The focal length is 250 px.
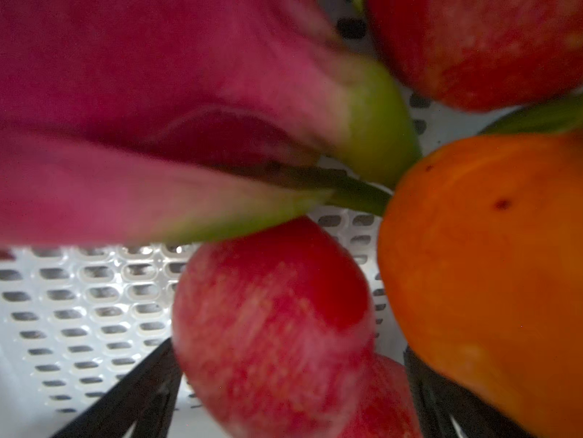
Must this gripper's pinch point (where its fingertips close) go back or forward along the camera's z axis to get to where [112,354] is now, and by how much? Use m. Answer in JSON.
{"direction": "forward", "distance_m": 0.021}

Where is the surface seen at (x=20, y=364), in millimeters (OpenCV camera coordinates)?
(-120, 60, 111)

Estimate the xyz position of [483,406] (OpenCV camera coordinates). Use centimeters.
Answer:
(4.8, 4.4, 6.3)

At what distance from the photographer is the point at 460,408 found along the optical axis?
0.219ft

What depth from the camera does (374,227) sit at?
4.31 inches

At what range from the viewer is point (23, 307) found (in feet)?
0.333

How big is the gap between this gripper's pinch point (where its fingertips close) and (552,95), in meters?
0.101

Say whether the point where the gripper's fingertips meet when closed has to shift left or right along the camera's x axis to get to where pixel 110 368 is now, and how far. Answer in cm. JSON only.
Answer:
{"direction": "left", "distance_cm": 8.6}

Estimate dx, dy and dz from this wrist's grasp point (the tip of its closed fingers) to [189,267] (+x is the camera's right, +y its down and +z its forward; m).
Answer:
(-0.030, -0.034, -0.022)

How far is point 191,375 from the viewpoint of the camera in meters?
0.069

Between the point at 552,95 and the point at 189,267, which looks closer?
the point at 552,95

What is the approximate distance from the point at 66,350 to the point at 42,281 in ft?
0.116

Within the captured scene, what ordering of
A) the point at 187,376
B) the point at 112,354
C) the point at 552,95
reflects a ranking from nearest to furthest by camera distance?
the point at 552,95 → the point at 187,376 → the point at 112,354

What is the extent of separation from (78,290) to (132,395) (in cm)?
5.9

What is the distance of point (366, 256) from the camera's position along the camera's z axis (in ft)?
0.378

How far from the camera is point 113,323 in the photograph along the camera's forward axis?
111mm

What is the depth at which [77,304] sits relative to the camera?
0.105 m

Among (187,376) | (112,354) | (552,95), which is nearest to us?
(552,95)

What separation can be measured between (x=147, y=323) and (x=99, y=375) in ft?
0.124

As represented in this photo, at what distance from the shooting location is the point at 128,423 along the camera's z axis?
0.219 ft

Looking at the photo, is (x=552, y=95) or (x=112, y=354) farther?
(x=112, y=354)

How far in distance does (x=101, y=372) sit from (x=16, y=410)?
3.9 centimetres

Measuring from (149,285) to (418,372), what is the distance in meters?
0.109

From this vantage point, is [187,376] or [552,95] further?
[187,376]

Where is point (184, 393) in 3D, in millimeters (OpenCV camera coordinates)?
(-57, 86, 134)

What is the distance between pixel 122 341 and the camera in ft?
0.377
